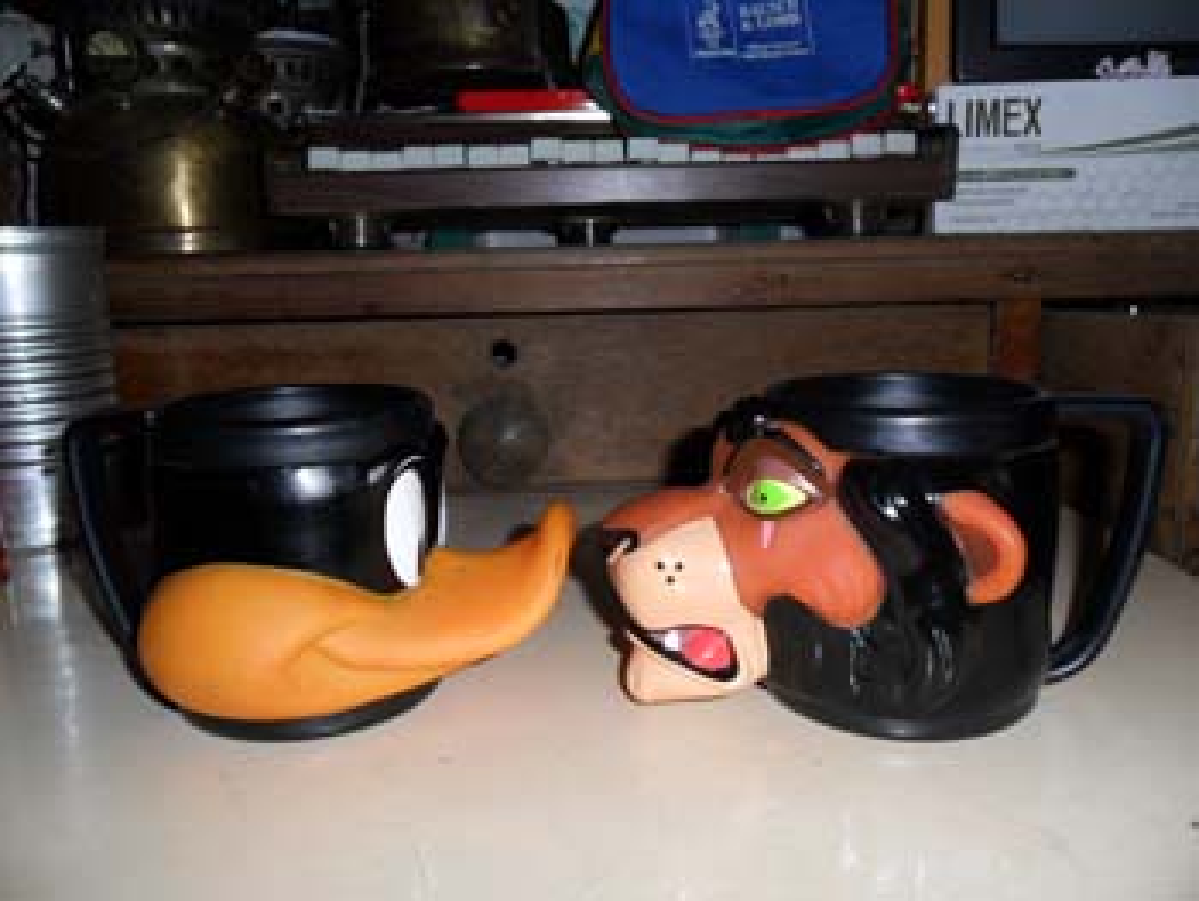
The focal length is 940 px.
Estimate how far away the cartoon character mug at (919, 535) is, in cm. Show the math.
Opposite edges: (605, 556), (1143, 556)
Real size: about 17.5 cm
Size in pixels = 1143 - 605 = 538 px
Distance from the camera = focal length * real size / size in pixels = 940 * 17.5 / 538 = 30.6 cm
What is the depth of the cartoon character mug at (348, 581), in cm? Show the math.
Opposite edges: (77, 527), (574, 527)
Real size: about 16.5 cm
Size in pixels = 574 - 77 = 497 px
Distance from the camera = focal length * real size / size in pixels = 940 * 16.5 / 497 = 31.2 cm
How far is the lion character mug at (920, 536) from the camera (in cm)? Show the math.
Opposite edges: (605, 550), (1146, 550)
Real size: about 17.6 cm
Size in pixels = 1146 - 605 = 541 px
Distance from the camera = focal length * real size / size in pixels = 940 * 17.6 / 541 = 30.6 cm
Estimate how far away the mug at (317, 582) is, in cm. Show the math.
Opposite edges: (77, 528), (574, 528)
Real size: about 16.5 cm
Size in pixels = 574 - 77 = 497 px
Distance from the camera = focal length * real size / size in pixels = 940 * 16.5 / 497 = 31.2 cm
